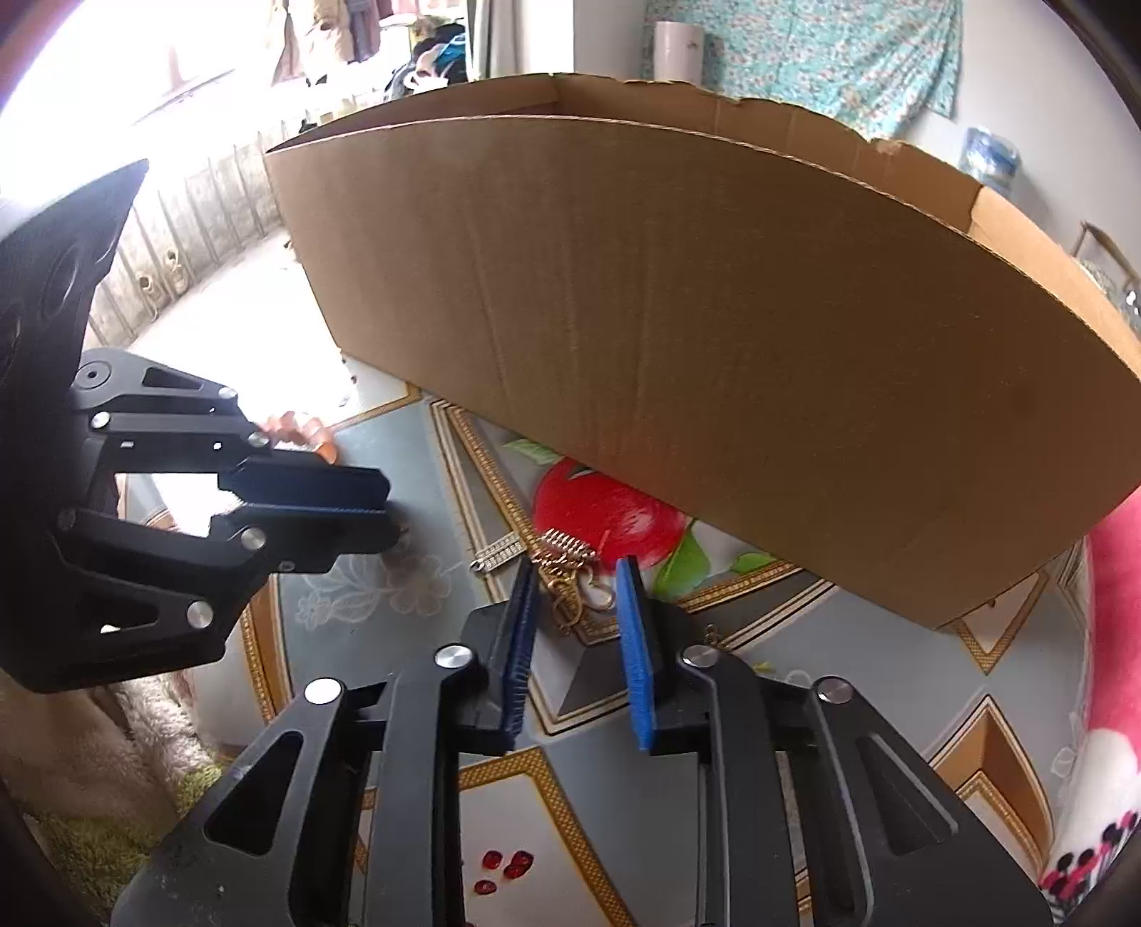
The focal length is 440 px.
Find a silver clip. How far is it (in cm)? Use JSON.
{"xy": [499, 555], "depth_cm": 13.7}
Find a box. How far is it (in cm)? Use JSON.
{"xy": [713, 342], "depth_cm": 8.6}
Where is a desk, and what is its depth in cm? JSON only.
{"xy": [749, 642], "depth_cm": 11.8}
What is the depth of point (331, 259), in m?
0.138
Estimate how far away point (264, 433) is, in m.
0.118
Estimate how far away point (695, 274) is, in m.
0.075
